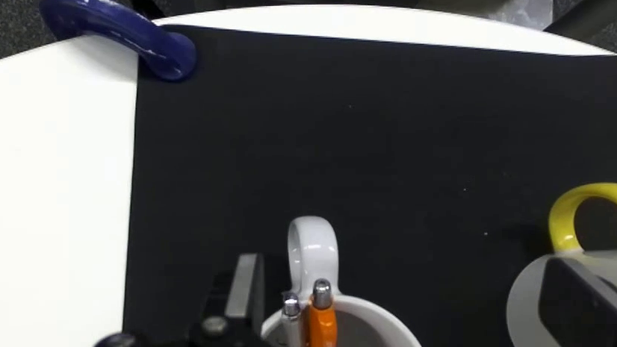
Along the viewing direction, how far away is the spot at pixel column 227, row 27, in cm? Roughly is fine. 33 cm
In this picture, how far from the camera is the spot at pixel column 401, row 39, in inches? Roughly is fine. 14 in
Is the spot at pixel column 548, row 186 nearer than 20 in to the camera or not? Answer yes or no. Yes
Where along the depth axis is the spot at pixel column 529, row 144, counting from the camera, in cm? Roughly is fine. 35 cm
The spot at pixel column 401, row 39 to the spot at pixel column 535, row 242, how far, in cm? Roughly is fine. 16 cm
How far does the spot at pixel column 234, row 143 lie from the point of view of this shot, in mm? 319 mm
